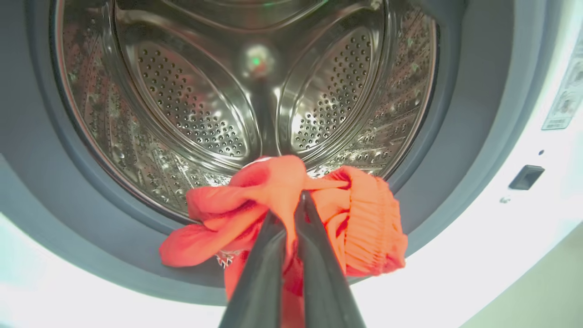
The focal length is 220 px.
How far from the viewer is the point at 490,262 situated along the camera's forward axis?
0.21m

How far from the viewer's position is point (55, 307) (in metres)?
0.18

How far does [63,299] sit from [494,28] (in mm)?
357

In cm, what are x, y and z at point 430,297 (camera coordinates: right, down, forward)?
(15.3, 13.4, 24.1)

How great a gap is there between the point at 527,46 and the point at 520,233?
163 mm

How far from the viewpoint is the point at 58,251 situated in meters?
0.15

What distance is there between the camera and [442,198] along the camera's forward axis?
6.68 inches

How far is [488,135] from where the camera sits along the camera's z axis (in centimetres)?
14.0

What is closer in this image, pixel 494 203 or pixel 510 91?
pixel 510 91

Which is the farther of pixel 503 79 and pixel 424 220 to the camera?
pixel 424 220

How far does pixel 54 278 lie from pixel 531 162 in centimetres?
38.0

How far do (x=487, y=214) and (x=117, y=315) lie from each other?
1.143 ft

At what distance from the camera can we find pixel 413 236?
0.621 feet

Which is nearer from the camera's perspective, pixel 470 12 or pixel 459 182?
pixel 470 12

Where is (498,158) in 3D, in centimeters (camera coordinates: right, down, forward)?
(14.4, -1.3, 15.0)

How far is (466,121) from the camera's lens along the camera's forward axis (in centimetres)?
14.8

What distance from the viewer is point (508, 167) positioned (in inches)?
6.49
